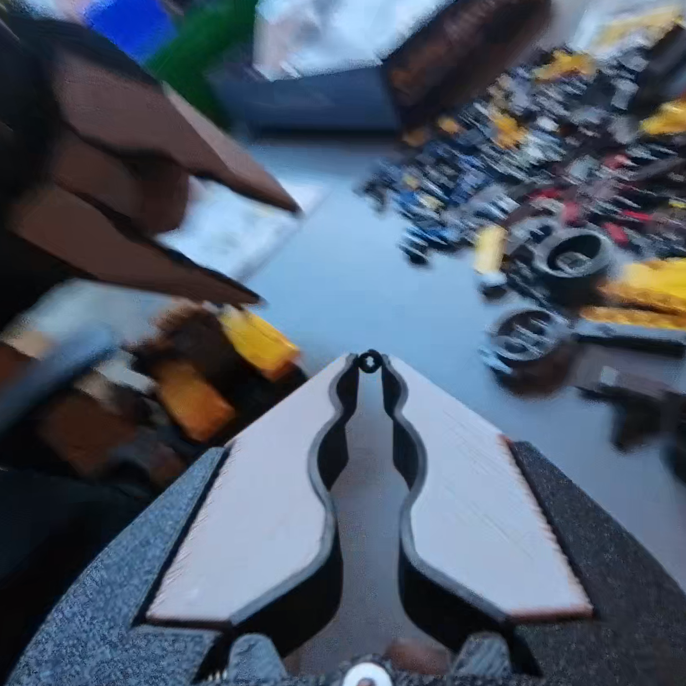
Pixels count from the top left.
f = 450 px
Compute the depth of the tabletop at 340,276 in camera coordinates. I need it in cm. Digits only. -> 32.3
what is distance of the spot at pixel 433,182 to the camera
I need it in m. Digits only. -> 0.335
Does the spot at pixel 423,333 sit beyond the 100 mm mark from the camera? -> yes
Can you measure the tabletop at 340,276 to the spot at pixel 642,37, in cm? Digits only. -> 27.9
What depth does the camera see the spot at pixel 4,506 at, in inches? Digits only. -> 11.1
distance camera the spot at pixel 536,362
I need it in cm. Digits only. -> 18.9
